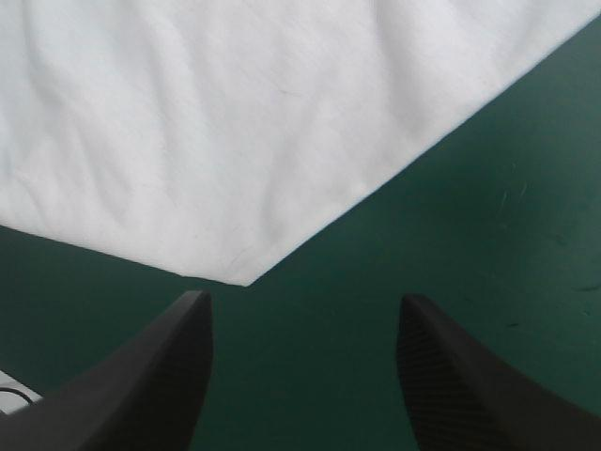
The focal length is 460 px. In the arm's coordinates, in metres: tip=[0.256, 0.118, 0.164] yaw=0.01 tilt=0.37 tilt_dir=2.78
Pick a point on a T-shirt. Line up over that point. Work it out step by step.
T-shirt: at (225, 141)
Going straight down, the gripper lands at: (370, 234)
Offset right in the picture: about -0.070 m
Offset up in the picture: about 0.038 m
Picture right, in the arm's axes = (cos(yaw), sin(yaw)) = (cos(0.01), sin(0.01)) = (1.000, 0.010)
Picture up, in the arm's axes = (-sin(yaw), cos(yaw)) = (-0.010, 1.000)
Move = offset right * picture right + offset up * picture up = -0.070 * (1.000, 0.010) + 0.038 * (-0.010, 1.000) = (-0.070, 0.037) m
New position = tip + move = (0.256, 0.118) + (-0.070, 0.037) = (0.186, 0.155) m
Distance to move = sqrt((-0.070)^2 + 0.037^2) = 0.079 m
Lined up before the move (within 0.02 m)? 0.079 >= 0.02, so no
